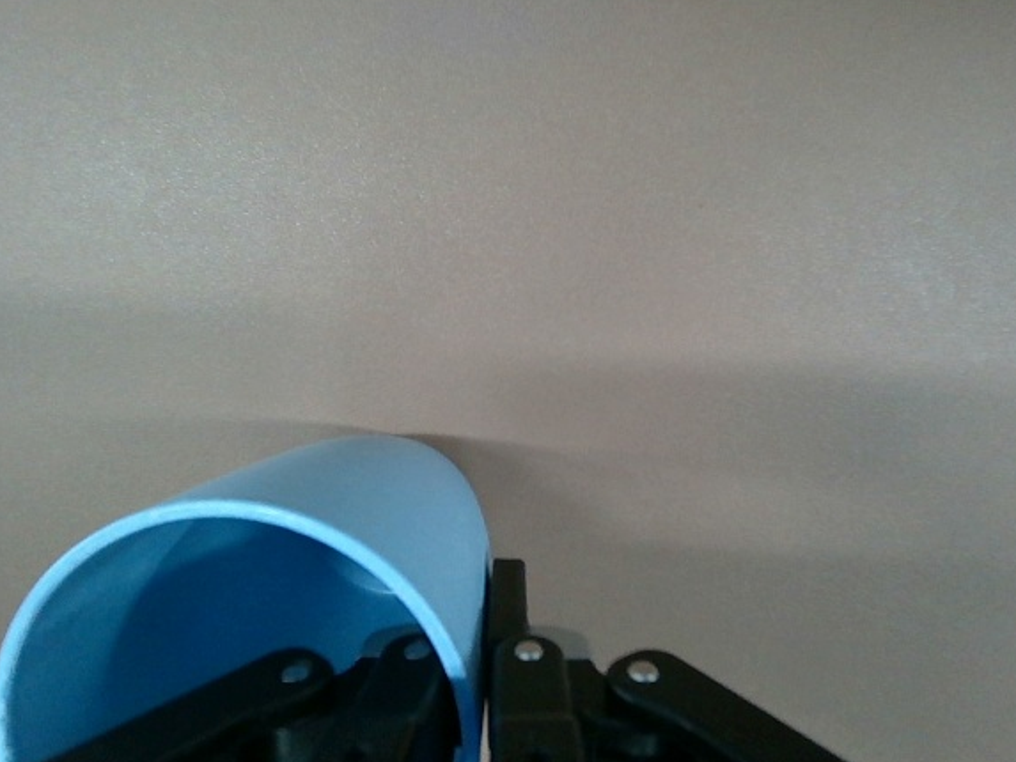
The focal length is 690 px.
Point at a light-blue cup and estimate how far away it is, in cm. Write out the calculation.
Location: (337, 544)
Edges: (22, 605), (483, 605)
Span in the image = 483 - 22 = 461 px
True span: about 7.7 cm
Distance from the camera = focal length * true span / span in the image = 690 * 7.7 / 461 = 11.5 cm
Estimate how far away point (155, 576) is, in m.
0.144
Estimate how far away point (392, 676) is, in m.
0.111
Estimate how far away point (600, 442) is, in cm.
21.0
